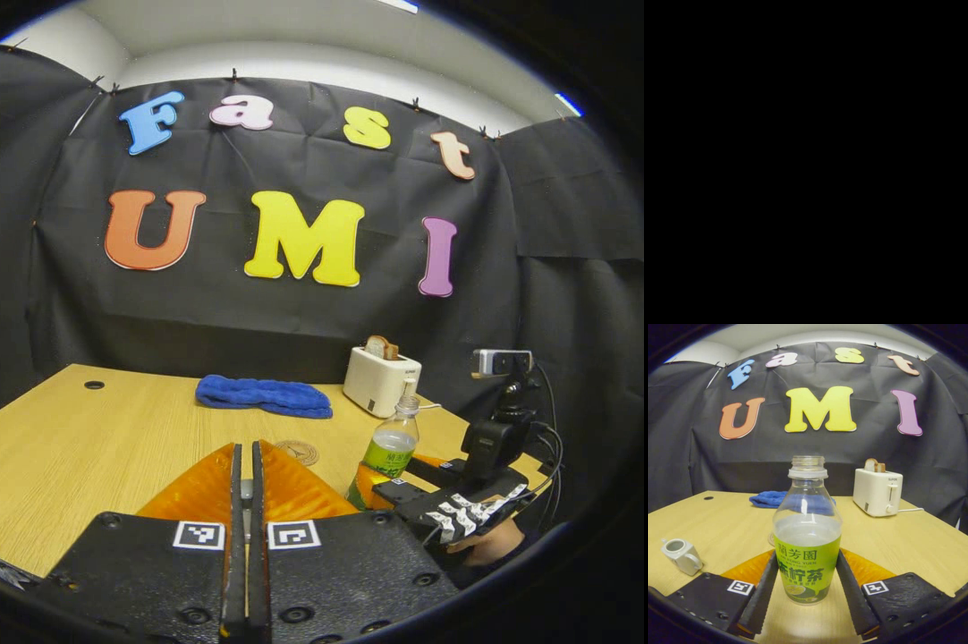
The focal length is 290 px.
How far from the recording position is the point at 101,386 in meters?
0.508

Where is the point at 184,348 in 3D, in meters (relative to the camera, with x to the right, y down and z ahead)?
(-0.369, 0.082, 0.704)

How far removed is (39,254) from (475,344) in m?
1.512

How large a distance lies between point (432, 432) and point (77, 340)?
101.1 centimetres

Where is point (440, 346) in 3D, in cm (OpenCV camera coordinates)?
(41.8, 9.1, 93.1)

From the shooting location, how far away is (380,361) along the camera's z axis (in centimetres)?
67.1

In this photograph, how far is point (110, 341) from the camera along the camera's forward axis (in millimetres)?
637

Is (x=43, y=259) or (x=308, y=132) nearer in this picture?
(x=43, y=259)

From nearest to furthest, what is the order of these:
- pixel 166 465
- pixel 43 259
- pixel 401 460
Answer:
pixel 401 460 < pixel 166 465 < pixel 43 259

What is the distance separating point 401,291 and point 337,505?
2.704 ft

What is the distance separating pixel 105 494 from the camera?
0.213 meters

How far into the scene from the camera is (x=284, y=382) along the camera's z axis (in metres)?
0.729

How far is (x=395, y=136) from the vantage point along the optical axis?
0.854 metres

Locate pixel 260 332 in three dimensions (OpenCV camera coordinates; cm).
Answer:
(-16.5, 3.2, 75.7)

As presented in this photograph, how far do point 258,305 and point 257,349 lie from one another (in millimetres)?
137

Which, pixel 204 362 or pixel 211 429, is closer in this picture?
pixel 211 429

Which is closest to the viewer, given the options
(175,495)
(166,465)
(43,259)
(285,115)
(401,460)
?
(175,495)

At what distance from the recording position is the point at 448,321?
91.9 centimetres

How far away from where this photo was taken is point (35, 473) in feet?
0.568

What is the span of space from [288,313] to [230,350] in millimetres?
197

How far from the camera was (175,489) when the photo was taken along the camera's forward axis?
0.272ft

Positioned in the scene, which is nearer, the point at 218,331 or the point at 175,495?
the point at 175,495

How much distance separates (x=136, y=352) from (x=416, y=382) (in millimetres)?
754
